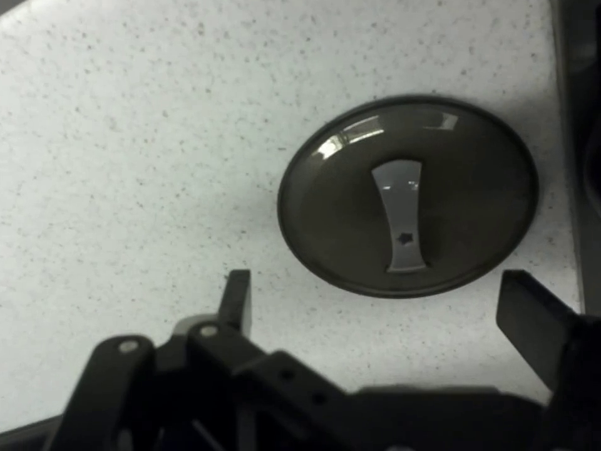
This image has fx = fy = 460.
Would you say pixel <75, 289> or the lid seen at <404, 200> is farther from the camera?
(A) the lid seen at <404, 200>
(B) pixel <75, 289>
B
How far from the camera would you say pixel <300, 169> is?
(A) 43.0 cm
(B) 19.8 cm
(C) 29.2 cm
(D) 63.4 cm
B
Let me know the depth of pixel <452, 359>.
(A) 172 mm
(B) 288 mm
B
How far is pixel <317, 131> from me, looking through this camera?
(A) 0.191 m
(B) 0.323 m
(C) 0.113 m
A
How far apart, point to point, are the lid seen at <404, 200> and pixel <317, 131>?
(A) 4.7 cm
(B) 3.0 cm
A
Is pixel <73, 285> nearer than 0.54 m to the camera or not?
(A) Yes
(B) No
A
